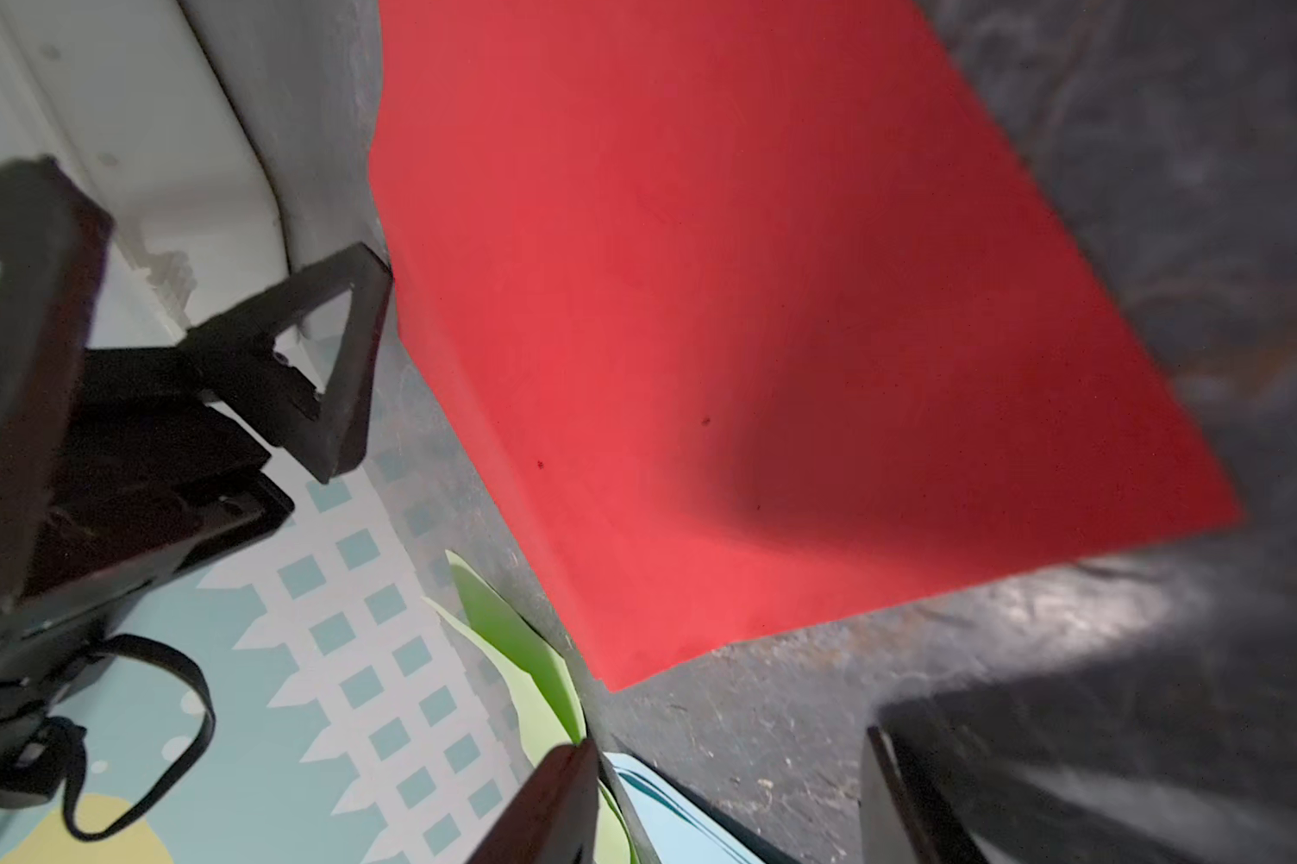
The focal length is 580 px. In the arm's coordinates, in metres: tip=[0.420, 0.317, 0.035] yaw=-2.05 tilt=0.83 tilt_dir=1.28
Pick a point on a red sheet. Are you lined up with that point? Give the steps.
Red sheet: pixel (757, 317)
Where the gripper would land if lowered straight down: (815, 700)
Error right in the picture ~ -0.015 m
Error up in the picture ~ 0.066 m
Picture right, in the arm's axes = (cos(yaw), sin(yaw)) = (cos(-2.05), sin(-2.05)) = (-0.461, -0.887)
Picture up, in the arm's axes = (-sin(yaw), cos(yaw)) = (0.887, -0.461)
Move = error right * picture right + error up * picture up = -0.015 * (-0.461, -0.887) + 0.066 * (0.887, -0.461) = (0.065, -0.017) m
Target = tip + move = (0.420, 0.317) + (0.065, -0.017) = (0.485, 0.300) m
Distance to move = sqrt(0.065**2 + (-0.017)**2) = 0.067 m
Lined up (within 0.02 m)? 0.067 >= 0.02, so no
